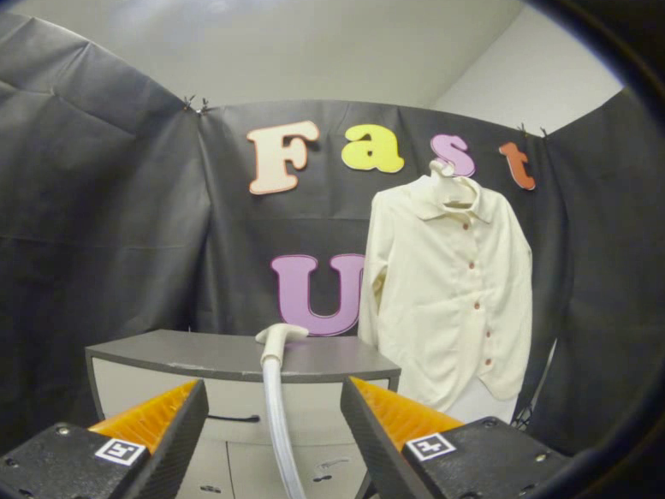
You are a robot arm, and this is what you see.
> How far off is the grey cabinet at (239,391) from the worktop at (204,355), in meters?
approx. 0.114 meters
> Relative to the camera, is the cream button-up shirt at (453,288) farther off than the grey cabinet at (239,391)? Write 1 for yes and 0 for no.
1
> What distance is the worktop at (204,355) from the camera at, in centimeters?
approx. 40.0 centimeters
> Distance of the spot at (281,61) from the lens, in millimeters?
approx. 1793 millimeters
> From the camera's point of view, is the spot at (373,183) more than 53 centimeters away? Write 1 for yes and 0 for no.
1
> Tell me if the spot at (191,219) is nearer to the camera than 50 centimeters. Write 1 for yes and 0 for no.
0
